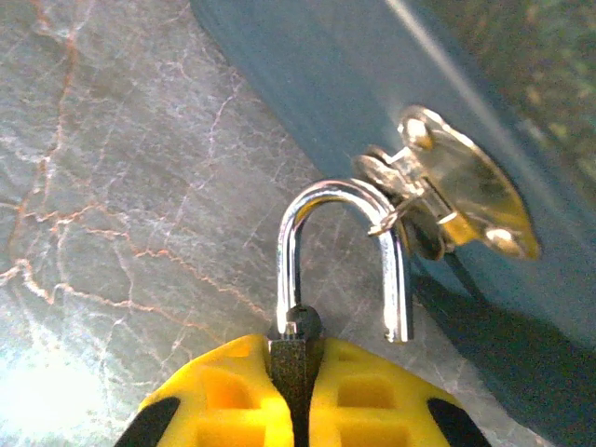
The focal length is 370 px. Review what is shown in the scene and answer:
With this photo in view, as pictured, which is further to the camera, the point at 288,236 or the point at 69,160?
the point at 69,160

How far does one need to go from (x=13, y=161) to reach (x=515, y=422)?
16.0cm

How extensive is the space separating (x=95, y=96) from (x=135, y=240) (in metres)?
0.042

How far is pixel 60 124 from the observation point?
3.92 inches

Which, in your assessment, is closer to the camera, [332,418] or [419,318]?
[332,418]

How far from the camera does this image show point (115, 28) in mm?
103

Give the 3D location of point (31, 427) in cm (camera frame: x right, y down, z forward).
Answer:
(-6.9, 5.3, 9.2)

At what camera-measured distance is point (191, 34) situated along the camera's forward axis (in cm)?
10.5

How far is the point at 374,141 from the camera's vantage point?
0.190ft

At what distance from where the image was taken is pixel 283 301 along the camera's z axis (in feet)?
0.265

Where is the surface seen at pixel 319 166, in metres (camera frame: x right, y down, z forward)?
(0.005, -0.015, 0.101)

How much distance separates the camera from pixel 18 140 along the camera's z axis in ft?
0.322

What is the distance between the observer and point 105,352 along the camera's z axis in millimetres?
96

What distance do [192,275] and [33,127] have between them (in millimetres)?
60

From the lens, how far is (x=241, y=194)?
0.103 m

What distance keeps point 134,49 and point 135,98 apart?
0.014 metres

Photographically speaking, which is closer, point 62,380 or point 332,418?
point 332,418

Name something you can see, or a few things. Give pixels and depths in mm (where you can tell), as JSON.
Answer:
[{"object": "blue tin", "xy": [373, 84]}, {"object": "padlock", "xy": [288, 270], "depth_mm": 79}]
